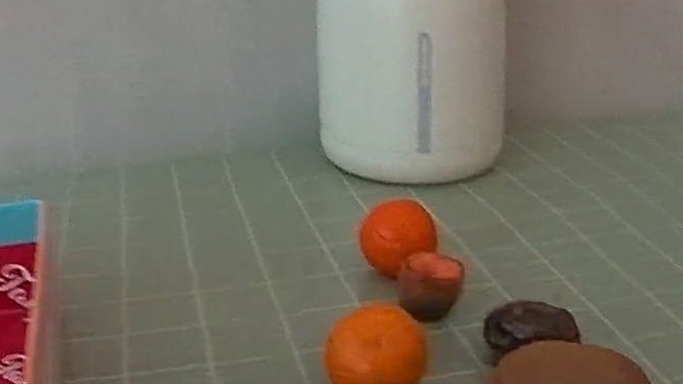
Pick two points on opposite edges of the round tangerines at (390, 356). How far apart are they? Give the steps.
True span ≈ 4.0 cm
Edge pixels: (323, 356), (428, 356)
Span in the image = 428 - 323 = 105 px
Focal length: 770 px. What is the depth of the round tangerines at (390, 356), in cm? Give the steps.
Depth = focal length · true span / span in the image = 770 · 4.0 / 105 = 29.3 cm
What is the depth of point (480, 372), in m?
0.30
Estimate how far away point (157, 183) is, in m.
0.52
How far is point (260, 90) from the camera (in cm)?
57.5
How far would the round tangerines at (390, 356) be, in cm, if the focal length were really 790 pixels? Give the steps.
Depth = focal length · true span / span in the image = 790 · 4.0 / 105 = 30.1 cm
